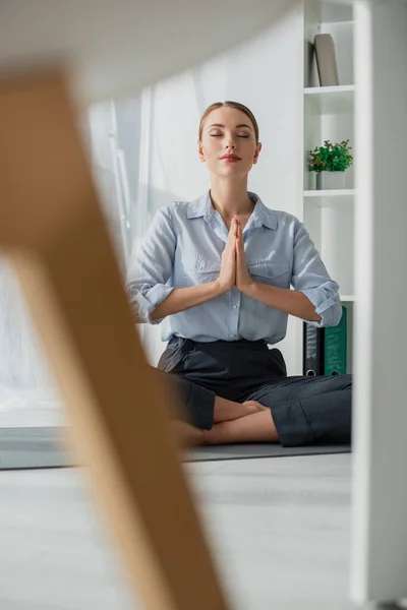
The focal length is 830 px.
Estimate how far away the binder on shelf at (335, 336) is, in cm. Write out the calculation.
Edges: (342, 306), (342, 374)
True size ~ 23.5 cm
Size in the image = 374 - 306 = 68 px
Depth = focal length * true size / size in the image = 830 * 23.5 / 68 = 286.8 cm
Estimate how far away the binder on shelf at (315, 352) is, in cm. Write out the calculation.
Edges: (313, 326), (312, 376)
True size ~ 17.1 cm
Size in the image = sqrt((313 - 312)**2 + (376 - 326)**2) = 50 px
Depth = focal length * true size / size in the image = 830 * 17.1 / 50 = 283.9 cm
